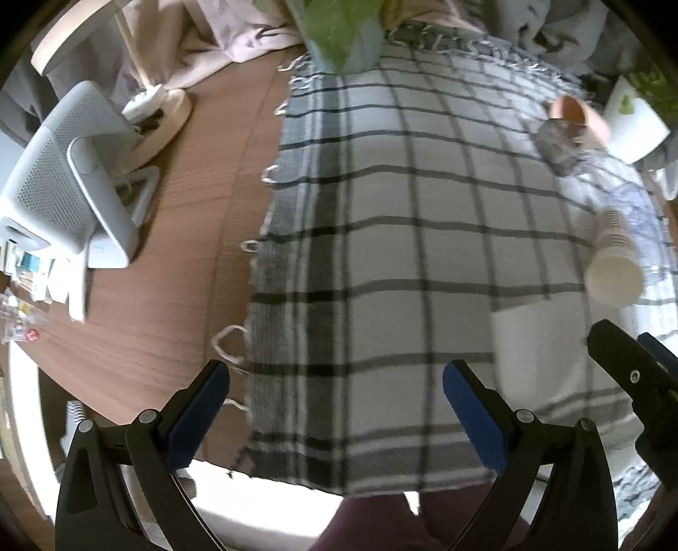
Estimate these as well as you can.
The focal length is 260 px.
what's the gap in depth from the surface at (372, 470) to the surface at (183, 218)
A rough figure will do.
8 cm

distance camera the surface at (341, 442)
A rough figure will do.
16 cm

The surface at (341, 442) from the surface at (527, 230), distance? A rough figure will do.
24 cm

